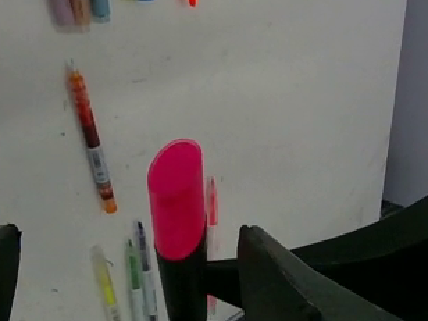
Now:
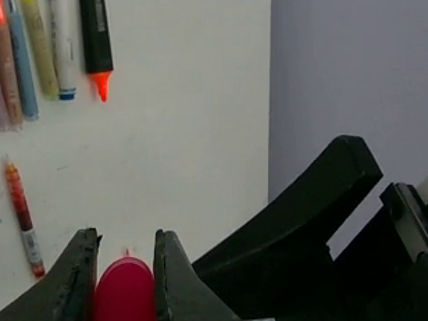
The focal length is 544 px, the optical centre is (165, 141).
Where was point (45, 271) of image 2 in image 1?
[113, 194]
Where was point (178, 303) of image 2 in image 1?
on the gripper
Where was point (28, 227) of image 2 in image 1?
[95, 143]
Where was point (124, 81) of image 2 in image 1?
out of view
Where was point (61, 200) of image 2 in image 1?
[136, 117]
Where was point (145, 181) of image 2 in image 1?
[238, 104]
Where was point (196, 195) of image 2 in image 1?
[301, 125]
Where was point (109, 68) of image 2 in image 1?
out of view
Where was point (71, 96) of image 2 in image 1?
out of view
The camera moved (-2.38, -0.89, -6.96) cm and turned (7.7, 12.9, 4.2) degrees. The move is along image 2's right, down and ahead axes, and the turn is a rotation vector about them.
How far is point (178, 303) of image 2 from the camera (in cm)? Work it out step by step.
In image 1: it moves with the camera, so can't triangulate
Depth ~ 9.2 cm
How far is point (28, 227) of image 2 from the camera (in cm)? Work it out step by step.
In image 1: (95, 143)
Lens distortion: small
With the camera's turn undone = (95, 143) rotated by (-7.7, -12.9, -4.2) degrees = (-34, 229)
Disparity in x = -34 - 28 = -62 px
Pixels from centre = -34 - 165 = -199 px
Depth = (focal length * move right - pixels from centre * move ahead) / disparity = (544 * (-2.38) - (-199) * (-6.96)) / (-62) = (-1294.72 - 1385.04) / (-62) = -2679.76 / (-62) = 43.2 cm
